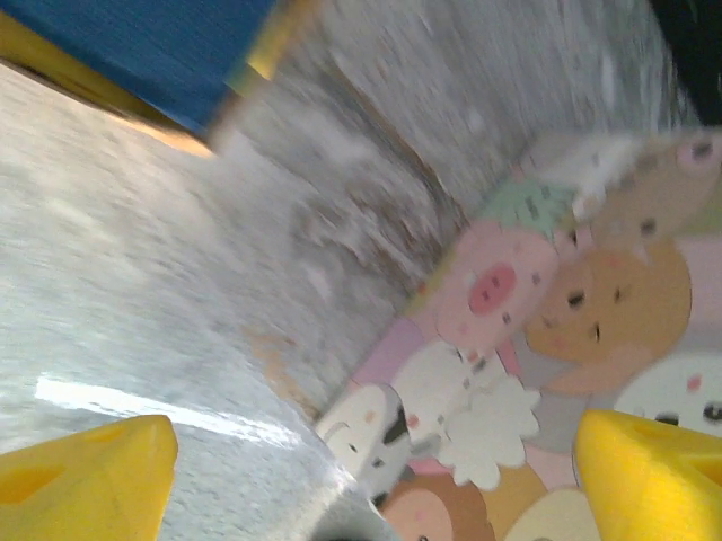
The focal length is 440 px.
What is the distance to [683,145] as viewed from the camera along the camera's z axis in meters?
0.18

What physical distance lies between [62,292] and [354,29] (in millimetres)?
151

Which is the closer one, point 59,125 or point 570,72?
point 59,125

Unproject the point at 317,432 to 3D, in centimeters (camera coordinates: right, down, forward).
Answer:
(-2.6, 8.5, 23.3)

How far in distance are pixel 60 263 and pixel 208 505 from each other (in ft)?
0.44

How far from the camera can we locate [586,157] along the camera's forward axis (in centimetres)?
21.6

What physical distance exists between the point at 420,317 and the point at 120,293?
5.40 inches

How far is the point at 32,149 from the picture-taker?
0.14 meters

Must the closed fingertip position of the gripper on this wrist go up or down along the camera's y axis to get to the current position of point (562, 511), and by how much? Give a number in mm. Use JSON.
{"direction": "down", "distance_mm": 40}

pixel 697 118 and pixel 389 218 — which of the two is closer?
pixel 389 218

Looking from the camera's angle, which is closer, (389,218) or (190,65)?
(190,65)

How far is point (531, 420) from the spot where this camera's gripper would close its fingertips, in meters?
0.09

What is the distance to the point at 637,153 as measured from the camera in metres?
0.20

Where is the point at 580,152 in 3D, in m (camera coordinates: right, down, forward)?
(0.108, -0.060, 0.222)

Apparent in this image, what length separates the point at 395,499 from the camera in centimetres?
18.1

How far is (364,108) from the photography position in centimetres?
19.5

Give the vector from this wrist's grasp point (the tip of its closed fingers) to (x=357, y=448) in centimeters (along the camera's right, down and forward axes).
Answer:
(-0.6, 4.8, 11.4)

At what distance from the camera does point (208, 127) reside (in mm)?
112

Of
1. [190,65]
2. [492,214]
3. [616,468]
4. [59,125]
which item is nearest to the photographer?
[616,468]

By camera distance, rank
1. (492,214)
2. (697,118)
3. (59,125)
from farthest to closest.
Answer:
(697,118) > (492,214) > (59,125)

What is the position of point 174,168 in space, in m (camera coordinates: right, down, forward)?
(-0.071, -0.038, 0.162)

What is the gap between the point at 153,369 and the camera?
0.588 ft

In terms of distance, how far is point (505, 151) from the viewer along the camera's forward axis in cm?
24.7

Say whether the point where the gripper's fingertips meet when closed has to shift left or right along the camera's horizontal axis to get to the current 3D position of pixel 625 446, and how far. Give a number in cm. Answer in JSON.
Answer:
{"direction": "right", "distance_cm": 4.4}

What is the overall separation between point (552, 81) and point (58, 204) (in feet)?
0.82

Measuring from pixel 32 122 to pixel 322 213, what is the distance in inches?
4.21

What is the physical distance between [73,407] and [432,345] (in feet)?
0.50
